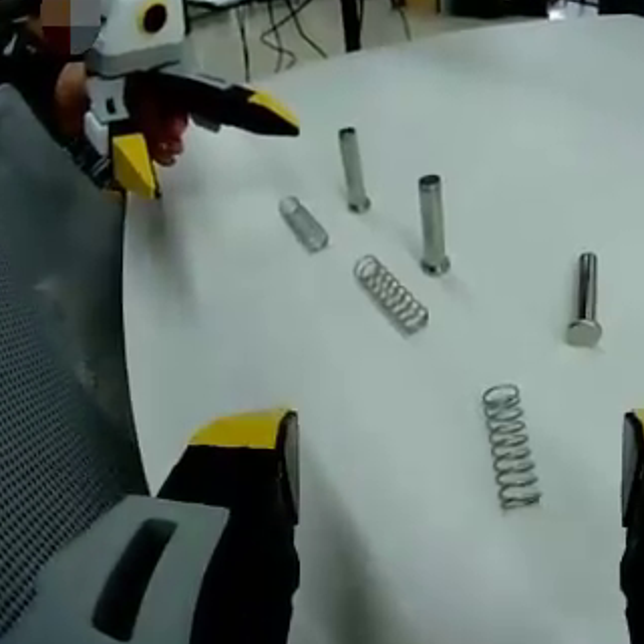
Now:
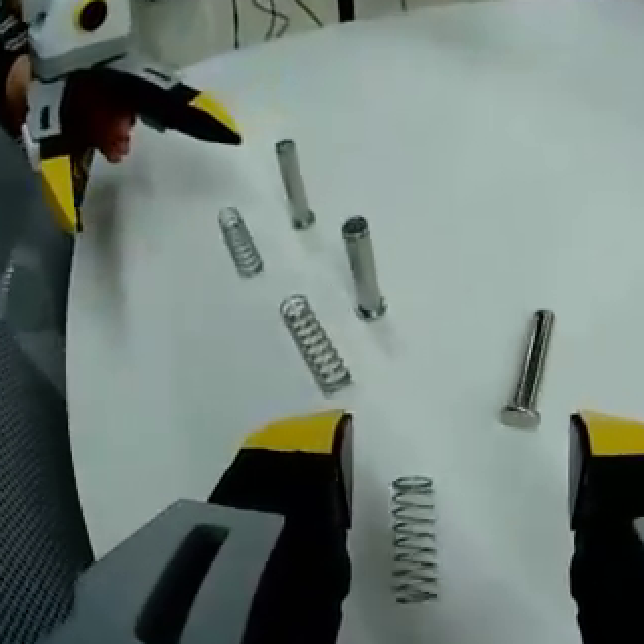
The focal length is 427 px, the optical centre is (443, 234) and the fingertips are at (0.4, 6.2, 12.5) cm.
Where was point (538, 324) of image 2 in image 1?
[584, 263]
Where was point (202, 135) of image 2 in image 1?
[259, 130]
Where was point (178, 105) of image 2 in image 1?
[235, 104]
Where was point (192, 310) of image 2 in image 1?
[263, 283]
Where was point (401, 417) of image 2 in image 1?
[477, 347]
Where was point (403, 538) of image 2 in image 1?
[500, 442]
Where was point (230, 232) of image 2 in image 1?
[292, 216]
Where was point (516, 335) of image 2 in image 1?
[565, 275]
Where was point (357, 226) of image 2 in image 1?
[431, 179]
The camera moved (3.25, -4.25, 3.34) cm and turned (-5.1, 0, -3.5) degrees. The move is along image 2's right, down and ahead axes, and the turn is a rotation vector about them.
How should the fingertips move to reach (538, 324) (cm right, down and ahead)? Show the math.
Same point in image 1: (584, 263)
Lens distortion: small
With the camera's turn undone = (584, 263) rotated by (5.1, 0, 3.5) degrees = (583, 233)
Parallax in y = 233 - 324 = -91 px
Pixels from centre = 233 - 234 = -1 px
Depth = (focal length × move down - pixels from centre × move ahead) / parallax = (427 × (-4.25) - (-1) × 3.34) / (-91) = (-1814.75 - (-3.34)) / (-91) = -1811.41 / (-91) = 19.9 cm
Right of the camera ≈ 4.6 cm
Down from the camera ≈ 4.3 cm
Offset = (right, down, depth) - fingertips = (4.6, 4.3, 19.9) - (0.4, 6.2, 12.5) = (4.2, -1.9, 7.4) cm
Between the fingers? no
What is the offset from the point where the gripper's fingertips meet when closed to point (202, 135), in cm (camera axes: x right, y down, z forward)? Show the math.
Same point in image 1: (259, 130)
Lens distortion: too large to triangulate
Estimated depth ≈ 25.3 cm
Right of the camera ≈ -16.5 cm
Down from the camera ≈ -6.8 cm
Offset = (right, down, depth) - fingertips = (-16.5, -6.8, 25.3) - (0.4, 6.2, 12.5) = (-16.9, -13.0, 12.8) cm
Between the fingers? no
